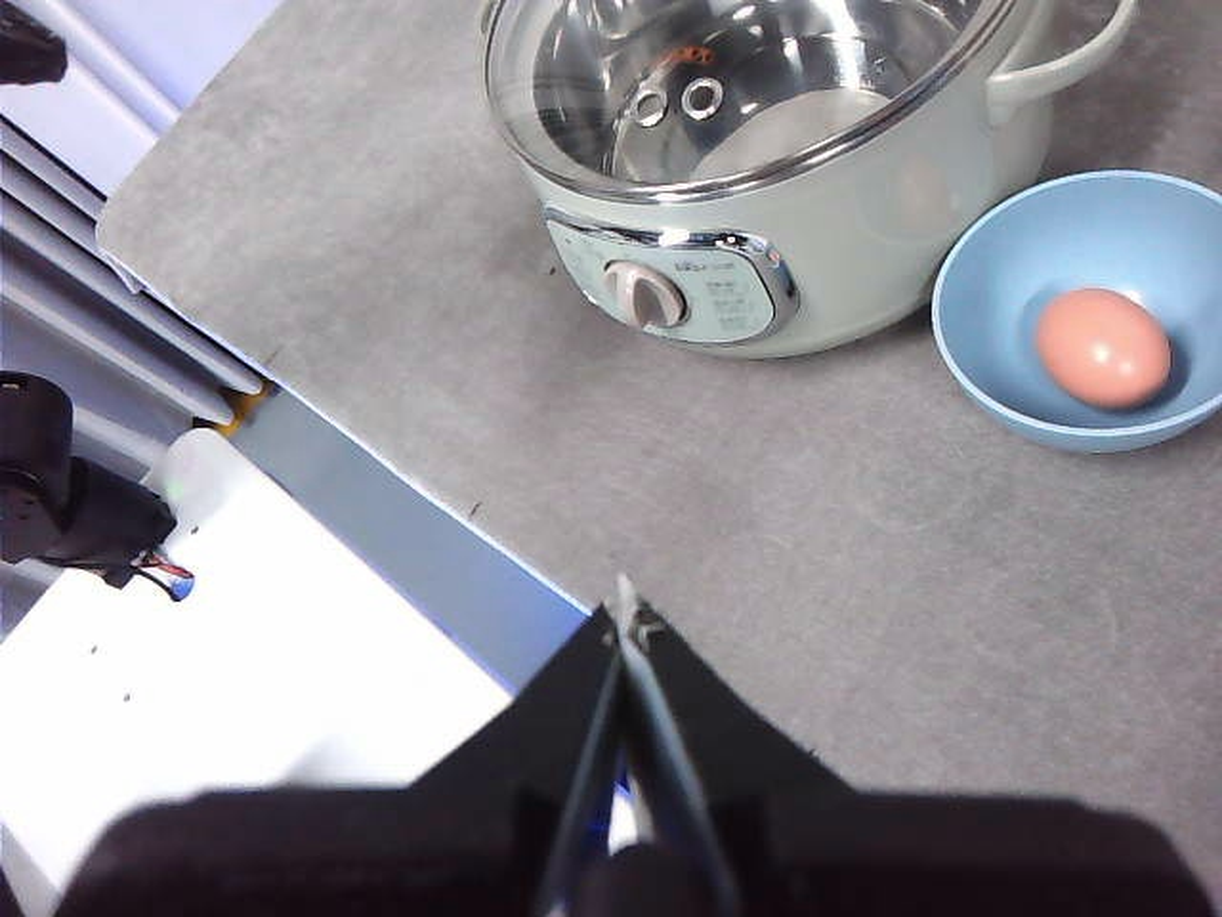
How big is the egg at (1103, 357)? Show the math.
Physical size ≈ 4.9 cm
Endpoints: (1103, 289), (1103, 407)
Size in the image = 407 − 289 = 118 px
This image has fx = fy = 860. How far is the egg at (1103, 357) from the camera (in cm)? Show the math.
Distance = focal length × physical size / size in the image = 860 × 4.9 / 118 = 35.7 cm
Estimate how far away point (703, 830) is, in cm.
7.7
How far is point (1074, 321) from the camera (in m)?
0.352
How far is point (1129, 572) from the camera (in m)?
0.333
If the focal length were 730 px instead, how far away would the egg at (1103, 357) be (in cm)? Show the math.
Distance = focal length × physical size / size in the image = 730 × 4.9 / 118 = 30.3 cm
